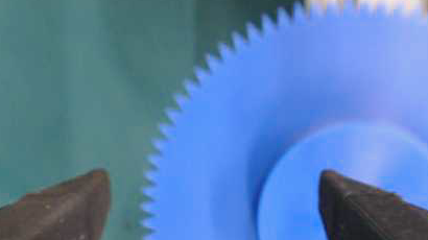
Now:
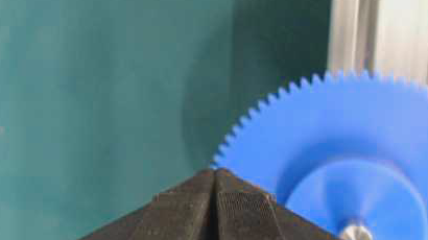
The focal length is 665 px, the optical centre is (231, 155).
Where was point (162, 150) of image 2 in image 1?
hidden
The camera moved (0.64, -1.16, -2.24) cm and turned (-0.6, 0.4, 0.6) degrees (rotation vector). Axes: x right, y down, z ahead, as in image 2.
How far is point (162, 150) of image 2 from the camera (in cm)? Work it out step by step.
Same point in image 1: hidden, so can't triangulate
Depth by eye ≈ 25.8 cm
